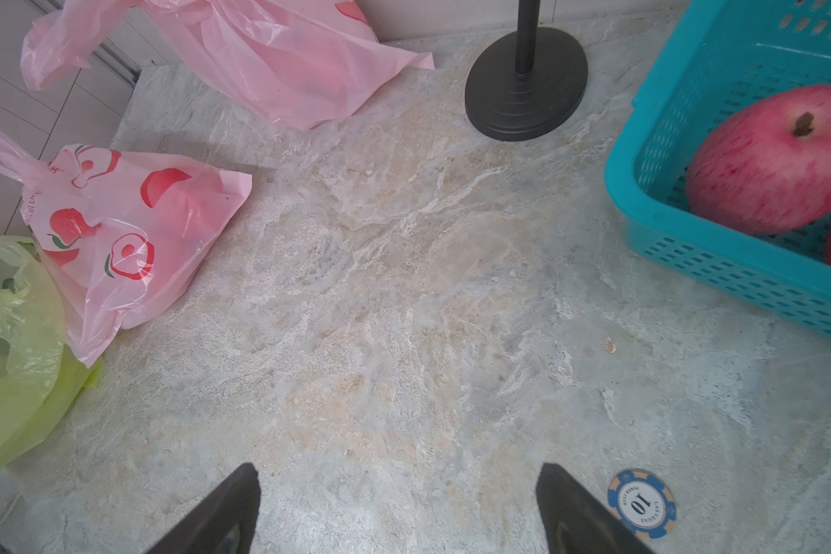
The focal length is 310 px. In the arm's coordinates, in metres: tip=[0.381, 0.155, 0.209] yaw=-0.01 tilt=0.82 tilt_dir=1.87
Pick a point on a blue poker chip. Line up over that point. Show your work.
Blue poker chip: at (640, 498)
Where the gripper would land: (470, 425)
Gap right in the image ≈ 0.118 m
Gap up in the image ≈ -0.041 m
Image right, in the arm's axes = (cos(yaw), sin(yaw)) = (cos(-0.01), sin(-0.01)) = (1.000, -0.010)
Image up, in the arm's axes = (-sin(yaw), cos(yaw)) = (0.010, 1.000)
Move = gap right × image right + gap up × image up = 0.118 × (1.000, -0.010) + (-0.041) × (0.010, 1.000) = (0.118, -0.042) m
Target = tip + move = (0.381, 0.155) + (0.118, -0.042) = (0.499, 0.113) m
Distance to move = √(0.118² + (-0.042)²) = 0.125 m
Lined up before moving (within 0.02 m)? 0.125 ≥ 0.02, so no
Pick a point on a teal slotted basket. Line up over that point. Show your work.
Teal slotted basket: at (743, 51)
Where the gripper would land: (470, 425)
Gap right in the image ≈ 0.245 m
Gap up in the image ≈ 0.285 m
Image right, in the arm's axes = (cos(yaw), sin(yaw)) = (cos(-0.01), sin(-0.01)) = (1.000, -0.010)
Image up, in the arm's axes = (-sin(yaw), cos(yaw)) = (0.010, 1.000)
Move = gap right × image right + gap up × image up = 0.245 × (1.000, -0.010) + 0.285 × (0.010, 1.000) = (0.248, 0.283) m
Target = tip + move = (0.381, 0.155) + (0.248, 0.283) = (0.629, 0.438) m
Distance to move = √(0.248² + 0.283²) = 0.376 m
Lined up before moving (within 0.02 m)? 0.376 ≥ 0.02, so no
